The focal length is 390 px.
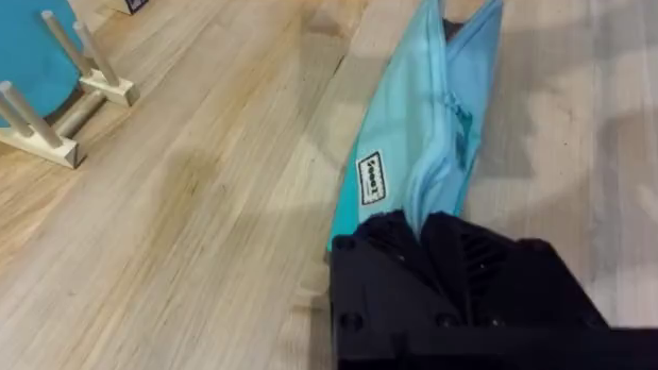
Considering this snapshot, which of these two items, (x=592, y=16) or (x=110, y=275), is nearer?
(x=110, y=275)

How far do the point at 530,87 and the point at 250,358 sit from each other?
329 millimetres

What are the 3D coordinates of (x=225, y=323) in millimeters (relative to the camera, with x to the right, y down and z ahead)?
(-63, 85, 236)

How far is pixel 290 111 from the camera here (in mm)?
327

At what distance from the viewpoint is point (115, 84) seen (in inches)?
12.16

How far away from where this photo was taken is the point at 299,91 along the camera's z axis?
1.112 feet

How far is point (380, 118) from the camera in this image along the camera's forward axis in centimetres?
23.1

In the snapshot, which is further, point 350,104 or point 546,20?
point 546,20

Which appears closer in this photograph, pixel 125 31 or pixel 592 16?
pixel 125 31

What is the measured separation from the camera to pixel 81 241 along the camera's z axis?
25.7cm

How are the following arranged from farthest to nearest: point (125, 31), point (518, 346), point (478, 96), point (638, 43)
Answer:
1. point (638, 43)
2. point (125, 31)
3. point (478, 96)
4. point (518, 346)

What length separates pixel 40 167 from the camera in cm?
28.5

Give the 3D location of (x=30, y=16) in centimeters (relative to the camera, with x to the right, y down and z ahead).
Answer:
(-20.7, -11.7, 26.8)

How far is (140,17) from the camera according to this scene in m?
0.378

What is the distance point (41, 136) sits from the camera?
0.265 meters

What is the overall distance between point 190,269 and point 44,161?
14.7 centimetres

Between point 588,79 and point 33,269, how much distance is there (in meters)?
0.477

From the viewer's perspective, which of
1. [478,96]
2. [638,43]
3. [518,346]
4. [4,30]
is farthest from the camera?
[638,43]

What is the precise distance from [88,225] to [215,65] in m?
0.173

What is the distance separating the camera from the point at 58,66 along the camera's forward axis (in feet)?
0.969

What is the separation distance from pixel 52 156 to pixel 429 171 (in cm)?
26.5

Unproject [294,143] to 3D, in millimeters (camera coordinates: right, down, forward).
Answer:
(-27, -34, 310)

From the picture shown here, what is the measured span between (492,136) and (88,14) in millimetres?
395
